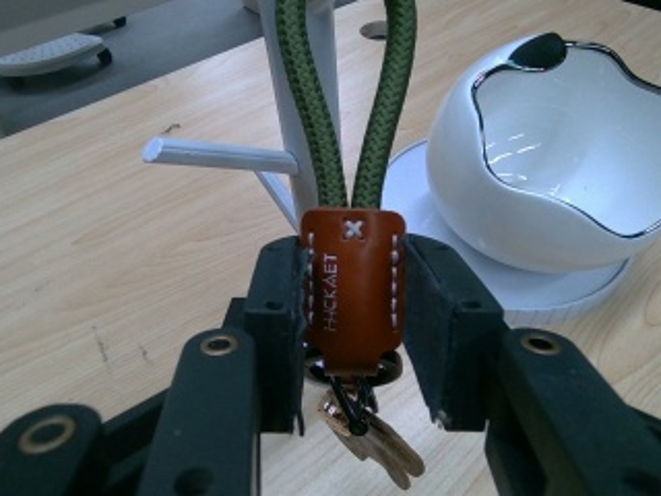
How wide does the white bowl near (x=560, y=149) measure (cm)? 12.2
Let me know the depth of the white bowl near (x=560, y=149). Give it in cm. 28.9
